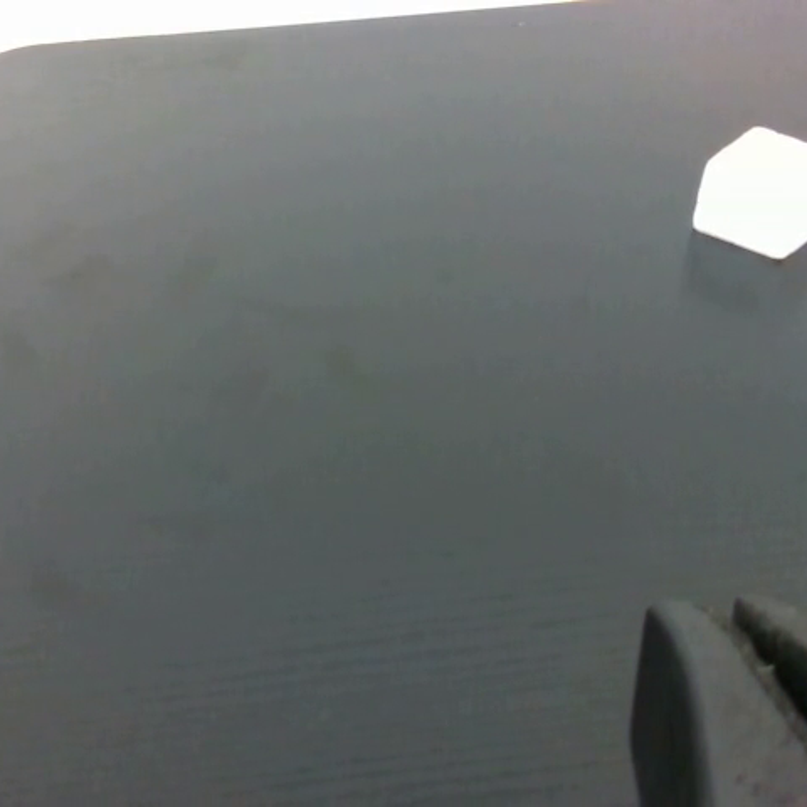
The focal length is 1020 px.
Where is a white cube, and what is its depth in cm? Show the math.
Pixel: (769, 189)
Edge pixels: (748, 248), (787, 137)
Size in the image = sqrt((787 - 748)**2 + (248 - 137)**2) = 118 px
True size ~ 4.2 cm
Depth = focal length * true size / size in the image = 1020 * 4.2 / 118 = 36.3 cm
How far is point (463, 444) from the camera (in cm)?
29.0
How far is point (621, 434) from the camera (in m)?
0.290
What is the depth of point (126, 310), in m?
0.357
